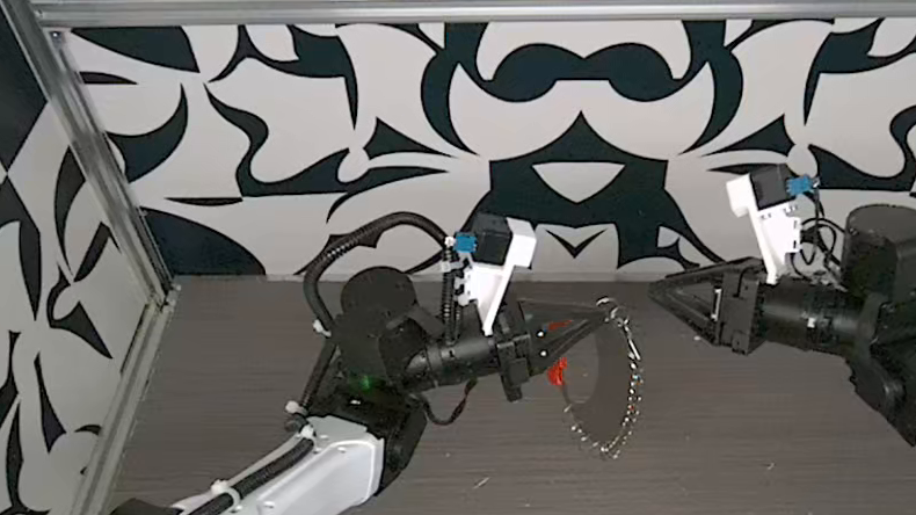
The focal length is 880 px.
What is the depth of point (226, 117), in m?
1.09
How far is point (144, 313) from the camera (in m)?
1.27
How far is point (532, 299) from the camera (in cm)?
74.8
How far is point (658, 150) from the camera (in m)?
1.14
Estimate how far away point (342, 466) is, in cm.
63.0
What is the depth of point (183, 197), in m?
1.19
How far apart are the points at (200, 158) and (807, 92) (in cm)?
77.3
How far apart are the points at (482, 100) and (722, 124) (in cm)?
30.2
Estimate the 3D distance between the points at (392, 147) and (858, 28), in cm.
57.6
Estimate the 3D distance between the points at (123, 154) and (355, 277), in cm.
63.2
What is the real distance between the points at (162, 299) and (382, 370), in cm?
72.8
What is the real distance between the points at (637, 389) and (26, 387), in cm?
67.9
